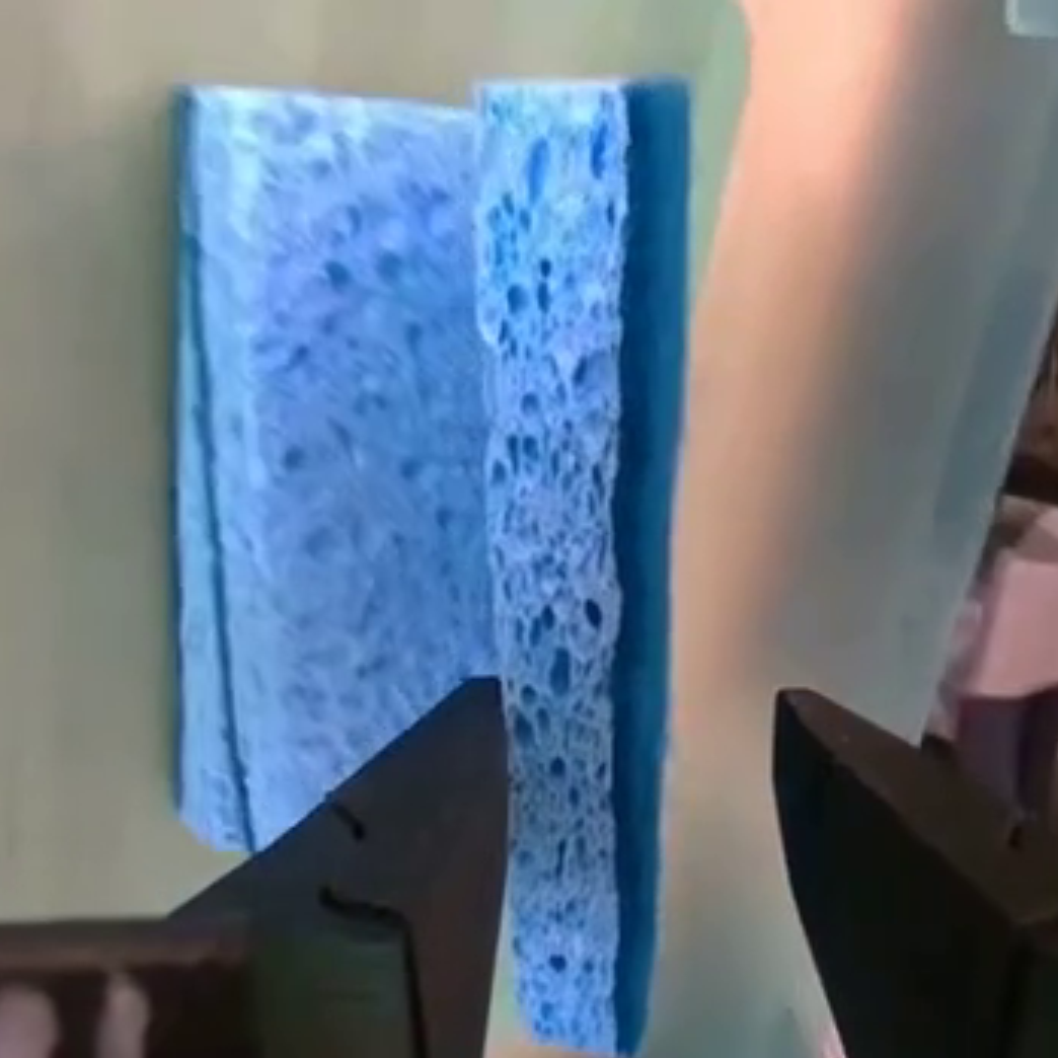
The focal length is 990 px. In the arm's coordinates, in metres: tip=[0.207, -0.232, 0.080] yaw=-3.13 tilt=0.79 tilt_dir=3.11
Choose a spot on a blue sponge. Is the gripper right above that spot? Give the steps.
Blue sponge: pixel (588, 141)
Spot straight below the gripper: (655, 729)
Error right in the picture: about -0.004 m
Error up in the picture: about 0.061 m
Picture right, in the arm's axes = (cos(yaw), sin(yaw)) = (cos(-3.13), sin(-3.13)) = (-1.000, -0.012)
Picture up, in the arm's axes = (-sin(yaw), cos(yaw)) = (0.012, -1.000)
Move = error right * picture right + error up * picture up = -0.004 * (-1.000, -0.012) + 0.061 * (0.012, -1.000) = (0.005, -0.061) m
New position = tip + move = (0.207, -0.232) + (0.005, -0.061) = (0.212, -0.293) m
Distance to move = sqrt(0.005^2 + (-0.061)^2) = 0.061 m
Lined up (within 0.02 m)? 0.061 >= 0.02, so no
